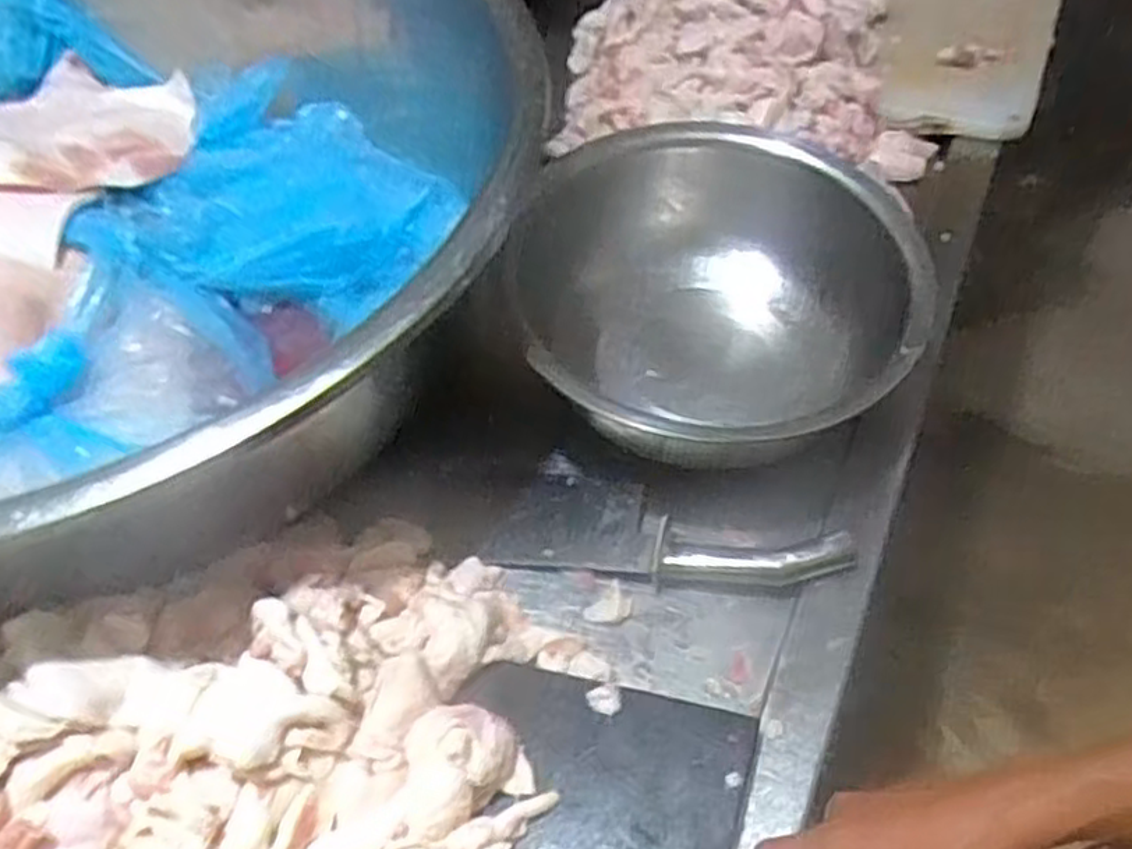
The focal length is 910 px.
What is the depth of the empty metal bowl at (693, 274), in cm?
77.9
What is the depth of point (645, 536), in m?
0.693
